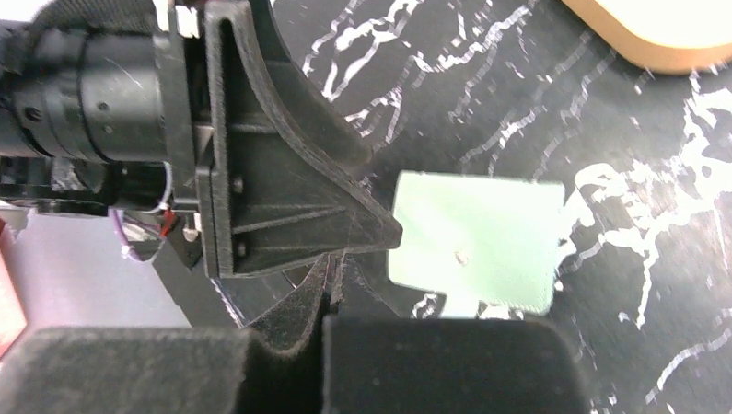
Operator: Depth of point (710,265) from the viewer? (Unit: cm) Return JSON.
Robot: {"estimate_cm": 20.6}
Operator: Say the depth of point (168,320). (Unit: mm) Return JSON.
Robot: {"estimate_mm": 416}
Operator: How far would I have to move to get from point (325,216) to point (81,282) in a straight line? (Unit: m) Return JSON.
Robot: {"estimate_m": 0.506}
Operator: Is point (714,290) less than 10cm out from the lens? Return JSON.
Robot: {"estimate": false}
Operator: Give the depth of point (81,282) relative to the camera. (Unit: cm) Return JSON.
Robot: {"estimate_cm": 51.3}
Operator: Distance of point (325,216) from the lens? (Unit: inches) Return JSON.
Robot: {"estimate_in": 6.7}
